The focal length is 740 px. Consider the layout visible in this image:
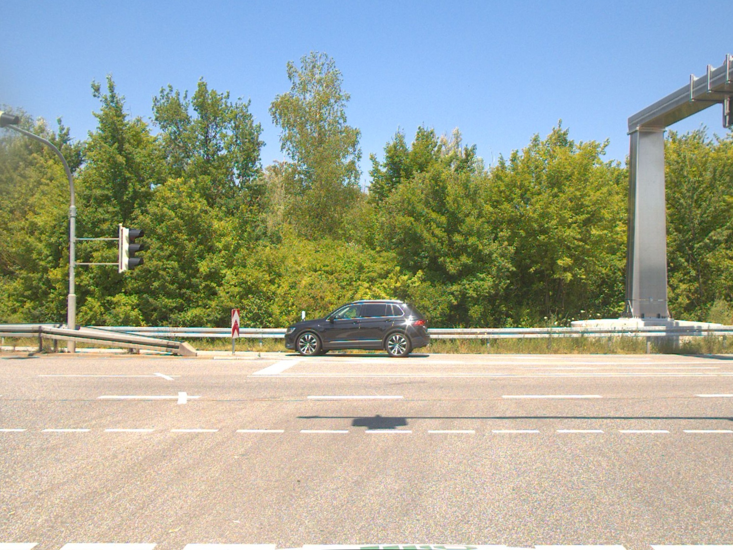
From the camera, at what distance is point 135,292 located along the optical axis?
30671mm

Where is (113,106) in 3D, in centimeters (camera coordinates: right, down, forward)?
(-1038, -660, 3054)

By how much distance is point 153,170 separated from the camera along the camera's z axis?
104ft

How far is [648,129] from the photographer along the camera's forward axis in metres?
26.4

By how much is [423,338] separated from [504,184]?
323 inches

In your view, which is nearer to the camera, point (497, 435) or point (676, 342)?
point (497, 435)

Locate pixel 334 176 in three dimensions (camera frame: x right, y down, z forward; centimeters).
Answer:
(-156, -457, 3615)

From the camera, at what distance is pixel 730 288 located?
31.9m

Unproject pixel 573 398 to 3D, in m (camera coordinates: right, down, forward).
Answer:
(2.96, 1.69, 10.55)

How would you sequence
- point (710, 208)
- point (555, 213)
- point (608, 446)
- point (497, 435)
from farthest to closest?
1. point (710, 208)
2. point (555, 213)
3. point (497, 435)
4. point (608, 446)

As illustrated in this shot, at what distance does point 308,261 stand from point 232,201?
5237 millimetres

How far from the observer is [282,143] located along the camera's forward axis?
3723 centimetres

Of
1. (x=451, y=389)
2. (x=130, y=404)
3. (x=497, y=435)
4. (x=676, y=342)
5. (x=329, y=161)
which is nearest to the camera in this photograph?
(x=497, y=435)

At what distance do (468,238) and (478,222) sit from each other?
59.4 inches

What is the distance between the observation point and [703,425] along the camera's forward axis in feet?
27.0

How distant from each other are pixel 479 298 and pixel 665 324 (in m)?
6.55

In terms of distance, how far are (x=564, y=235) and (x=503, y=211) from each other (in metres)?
2.40

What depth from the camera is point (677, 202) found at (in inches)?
1218

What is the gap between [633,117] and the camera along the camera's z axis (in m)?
26.8

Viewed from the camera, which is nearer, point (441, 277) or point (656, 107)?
point (656, 107)

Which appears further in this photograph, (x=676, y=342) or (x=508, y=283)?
(x=508, y=283)

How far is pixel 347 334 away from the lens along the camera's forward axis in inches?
866

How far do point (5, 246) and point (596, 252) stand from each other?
2584 centimetres
